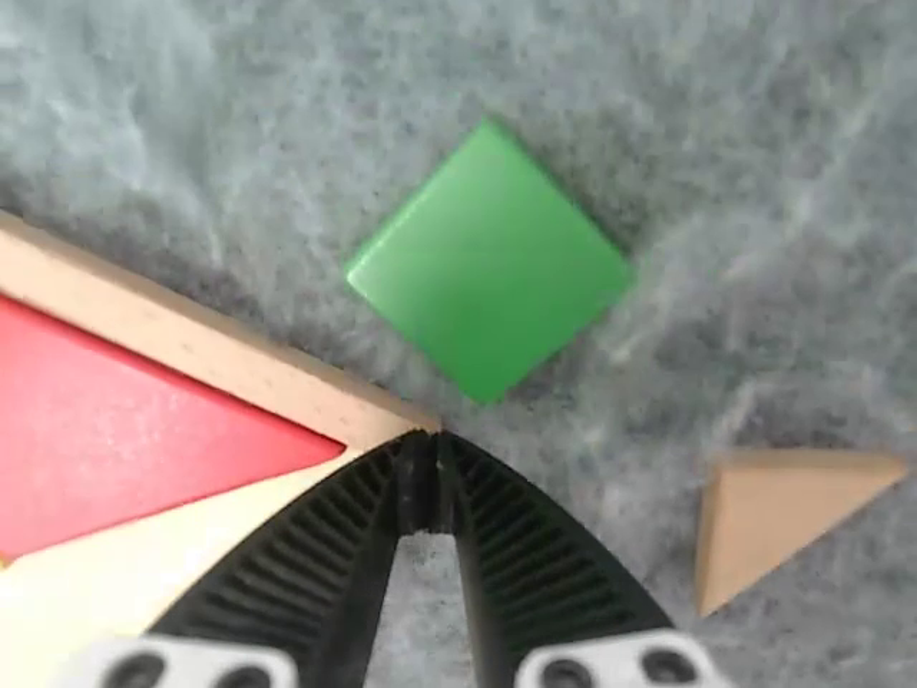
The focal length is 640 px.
Prompt: narrower than 20 millimetres, the green square at column 492, row 280? True or false?
Response: False.

Prompt: depth of the green square at column 492, row 280
A rough figure will do.
Response: The camera is 106 millimetres from the green square at column 492, row 280.

Prompt: What's the z-distance of the tray at column 185, row 337 from the camera? A rough figure will do.
Response: About 113 millimetres from the camera.

